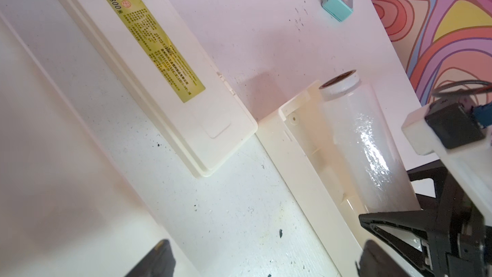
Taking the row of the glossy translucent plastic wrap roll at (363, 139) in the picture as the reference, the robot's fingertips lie below it.
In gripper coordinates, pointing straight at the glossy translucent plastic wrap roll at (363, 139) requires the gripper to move down.
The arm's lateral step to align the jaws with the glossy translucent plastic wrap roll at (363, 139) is 104 millimetres to the right.
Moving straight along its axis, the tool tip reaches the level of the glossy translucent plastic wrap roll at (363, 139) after 142 millimetres.
